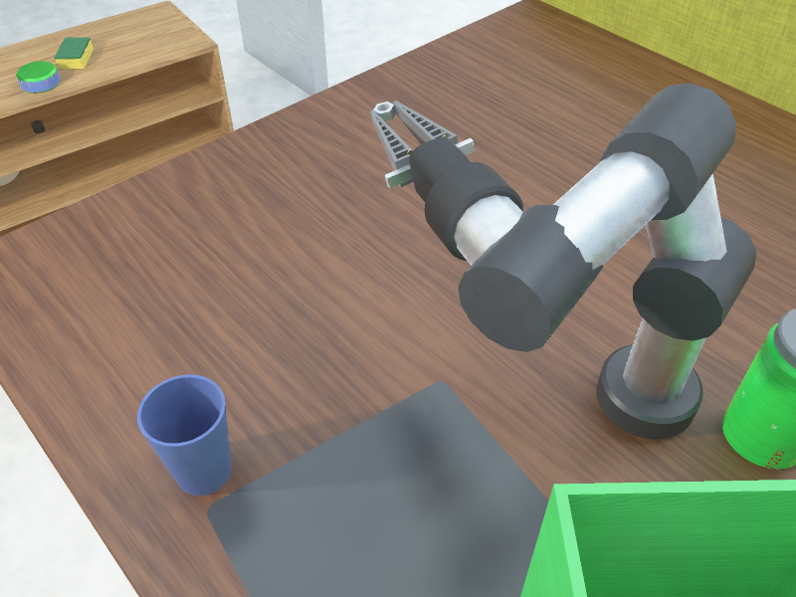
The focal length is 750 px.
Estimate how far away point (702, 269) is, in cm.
60.5
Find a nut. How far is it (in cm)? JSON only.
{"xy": [385, 110], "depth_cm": 75.2}
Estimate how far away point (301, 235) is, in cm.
96.0
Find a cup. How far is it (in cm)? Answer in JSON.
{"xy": [185, 421], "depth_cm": 71.1}
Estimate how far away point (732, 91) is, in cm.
119.2
